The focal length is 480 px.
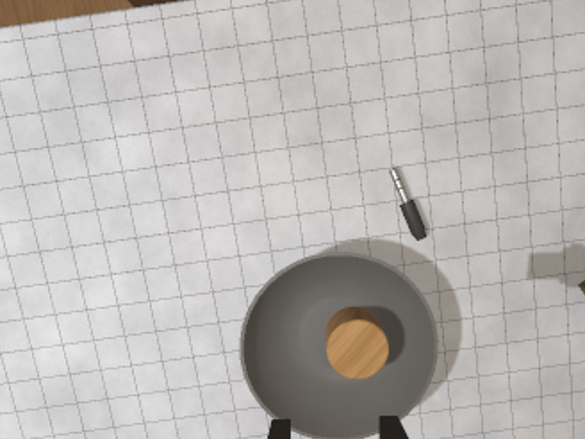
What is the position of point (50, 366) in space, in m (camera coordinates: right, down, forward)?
(-0.213, 0.131, 0.423)

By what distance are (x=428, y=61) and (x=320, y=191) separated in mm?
135

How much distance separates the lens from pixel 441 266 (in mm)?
401

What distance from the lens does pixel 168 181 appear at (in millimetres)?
406

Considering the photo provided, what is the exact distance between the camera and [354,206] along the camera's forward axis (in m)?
0.401

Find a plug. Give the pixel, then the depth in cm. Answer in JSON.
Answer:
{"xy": [409, 207], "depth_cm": 38.6}

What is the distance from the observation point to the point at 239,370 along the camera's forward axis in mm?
416

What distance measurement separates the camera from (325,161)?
0.399 meters

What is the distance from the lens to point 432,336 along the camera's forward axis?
0.360 meters

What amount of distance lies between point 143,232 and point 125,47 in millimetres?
147

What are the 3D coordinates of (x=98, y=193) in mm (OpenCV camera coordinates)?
(-160, -20, 410)

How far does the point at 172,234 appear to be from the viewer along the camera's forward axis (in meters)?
0.410

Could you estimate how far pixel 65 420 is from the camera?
16.78 inches

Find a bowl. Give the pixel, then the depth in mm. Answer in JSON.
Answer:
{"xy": [298, 345], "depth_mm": 407}

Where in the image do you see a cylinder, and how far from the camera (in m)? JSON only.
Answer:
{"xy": [355, 343], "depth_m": 0.361}
